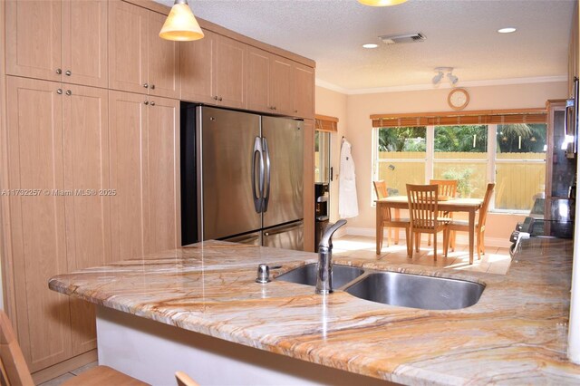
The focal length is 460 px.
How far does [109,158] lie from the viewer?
2.88 meters

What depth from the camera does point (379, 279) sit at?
181cm

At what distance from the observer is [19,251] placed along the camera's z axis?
2.45 meters

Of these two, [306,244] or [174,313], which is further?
[306,244]

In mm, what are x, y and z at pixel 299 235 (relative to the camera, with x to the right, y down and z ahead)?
(97, 430, 4648)

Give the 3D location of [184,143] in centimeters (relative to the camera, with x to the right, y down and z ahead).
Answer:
(-79, -37, 341)

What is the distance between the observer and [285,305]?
1.38 metres

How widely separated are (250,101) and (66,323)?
2328mm

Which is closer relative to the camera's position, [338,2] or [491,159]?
[338,2]

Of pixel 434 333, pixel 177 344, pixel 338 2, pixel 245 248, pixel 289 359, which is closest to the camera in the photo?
pixel 434 333

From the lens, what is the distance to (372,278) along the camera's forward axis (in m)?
1.80

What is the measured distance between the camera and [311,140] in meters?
5.22

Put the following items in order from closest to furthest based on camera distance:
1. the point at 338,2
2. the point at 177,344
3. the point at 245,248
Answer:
1. the point at 177,344
2. the point at 245,248
3. the point at 338,2

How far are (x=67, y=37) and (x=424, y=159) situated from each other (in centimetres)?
573

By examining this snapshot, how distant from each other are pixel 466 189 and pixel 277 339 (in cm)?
639

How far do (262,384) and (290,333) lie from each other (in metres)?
0.36

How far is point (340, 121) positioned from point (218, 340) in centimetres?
624

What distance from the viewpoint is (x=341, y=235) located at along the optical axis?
7484mm

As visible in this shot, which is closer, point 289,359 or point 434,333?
point 434,333

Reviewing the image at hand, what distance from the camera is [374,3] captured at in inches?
65.9

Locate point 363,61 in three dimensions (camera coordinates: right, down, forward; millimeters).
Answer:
(844, -1507, 5211)

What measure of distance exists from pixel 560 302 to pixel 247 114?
2.85 metres

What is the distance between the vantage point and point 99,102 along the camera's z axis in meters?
2.81
